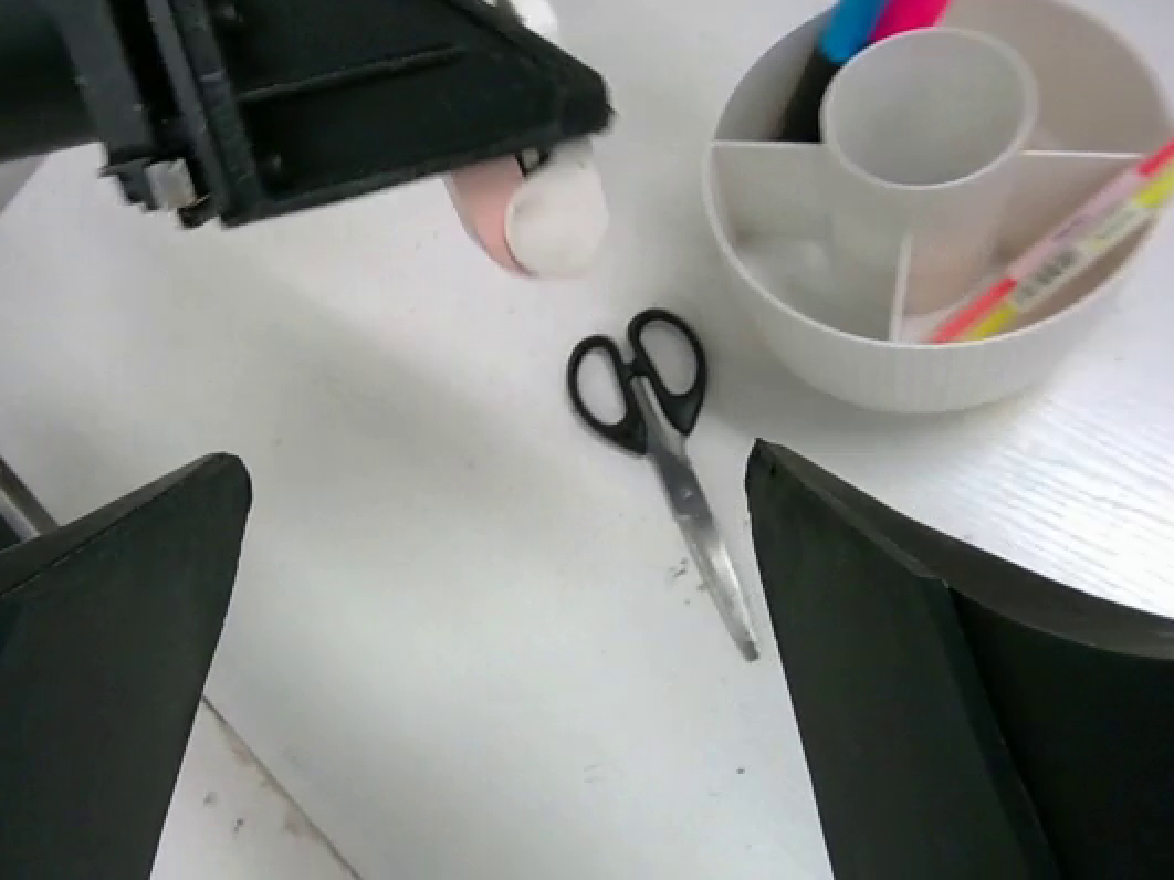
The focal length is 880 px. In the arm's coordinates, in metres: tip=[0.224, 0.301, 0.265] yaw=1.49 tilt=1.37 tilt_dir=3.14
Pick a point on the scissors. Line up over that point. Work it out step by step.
Scissors: at (637, 432)
Going straight down, the gripper lands at: (723, 661)
Error right in the picture ≈ -0.025 m
Error up in the picture ≈ 0.097 m
Picture right, in the arm's axes = (cos(yaw), sin(yaw)) = (cos(1.49), sin(1.49)) = (0.081, 0.997)
Picture up, in the arm's axes = (-sin(yaw), cos(yaw)) = (-0.997, 0.081)
Move = error right × picture right + error up × picture up = -0.025 × (0.081, 0.997) + 0.097 × (-0.997, 0.081) = (-0.099, -0.017) m
Target = tip + move = (0.224, 0.301) + (-0.099, -0.017) = (0.125, 0.284) m
Distance to move = √((-0.099)² + (-0.017)²) = 0.100 m
Lined up already (within 0.02 m)? 0.100 ≥ 0.02, so no
